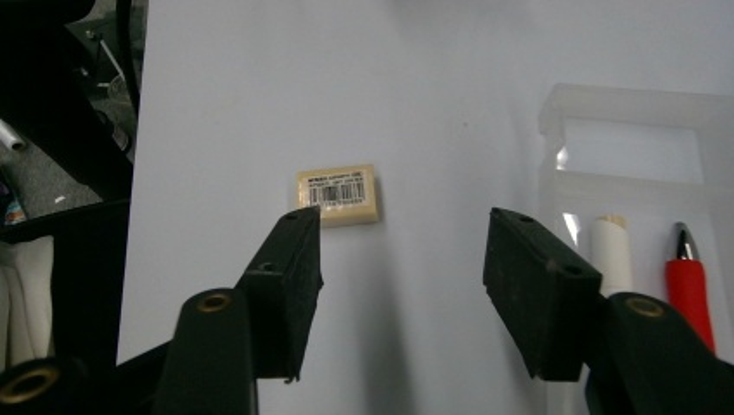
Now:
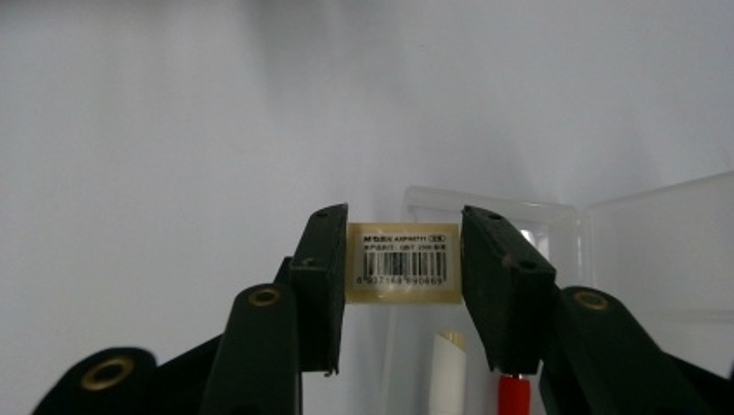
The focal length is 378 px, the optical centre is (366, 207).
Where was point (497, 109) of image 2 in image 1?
[622, 30]
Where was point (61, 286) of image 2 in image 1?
[228, 188]
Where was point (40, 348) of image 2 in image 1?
[215, 239]
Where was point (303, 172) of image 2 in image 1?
[439, 90]
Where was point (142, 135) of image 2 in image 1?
[288, 66]
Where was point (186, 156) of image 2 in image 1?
[328, 81]
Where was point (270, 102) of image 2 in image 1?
[401, 35]
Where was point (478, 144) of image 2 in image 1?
[606, 61]
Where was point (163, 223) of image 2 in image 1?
[313, 136]
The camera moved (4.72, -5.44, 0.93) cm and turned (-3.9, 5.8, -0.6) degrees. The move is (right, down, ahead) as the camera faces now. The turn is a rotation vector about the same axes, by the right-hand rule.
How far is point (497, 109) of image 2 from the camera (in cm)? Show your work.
Match in image 1: (622, 30)
Lens distortion: small
Without the rotation = (622, 30) rotated by (3.9, -5.8, 0.6) degrees = (579, 12)
Disparity in y = 12 − 109 = -97 px
Pixels from centre = 12 − 207 = -195 px
Depth = (focal length × move down − pixels from centre × move ahead) ÷ disparity = (378 × (-5.44) − (-195) × 0.93) ÷ (-97) = (-2056.32 − (-181.35)) ÷ (-97) = -1874.97 ÷ (-97) = 19.3 cm
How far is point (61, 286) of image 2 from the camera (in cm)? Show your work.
Match in image 1: (228, 188)
Lens distortion: small
Without the rotation = (228, 188) rotated by (3.9, -5.8, 0.6) degrees = (182, 159)
Disparity in y = 159 − 286 = -127 px
Pixels from centre = 159 − 207 = -48 px
Depth = (focal length × move down − pixels from centre × move ahead) ÷ disparity = (378 × (-5.44) − (-48) × 0.93) ÷ (-127) = (-2056.32 − (-44.64)) ÷ (-127) = -2011.68 ÷ (-127) = 15.8 cm
